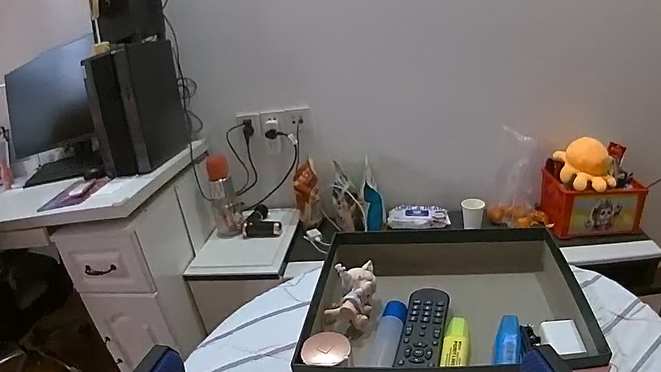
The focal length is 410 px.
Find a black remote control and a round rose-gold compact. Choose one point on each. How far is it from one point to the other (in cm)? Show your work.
Black remote control: pixel (424, 328), depth ≈ 40.1 cm
Round rose-gold compact: pixel (321, 347), depth ≈ 34.5 cm
Difference across the image ≈ 10.0 cm
Depth difference = 40.1 - 34.5 = 5.6 cm
Distance = √(difference across the image² + depth difference²) = √(10.0² + 5.6²) = 11.5 cm
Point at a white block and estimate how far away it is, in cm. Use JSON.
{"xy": [562, 336], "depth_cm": 35.0}
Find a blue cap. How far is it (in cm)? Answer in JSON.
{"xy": [395, 310], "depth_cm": 42.0}
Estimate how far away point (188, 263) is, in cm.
115.3
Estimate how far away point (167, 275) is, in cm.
102.1
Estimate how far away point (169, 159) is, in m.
1.116
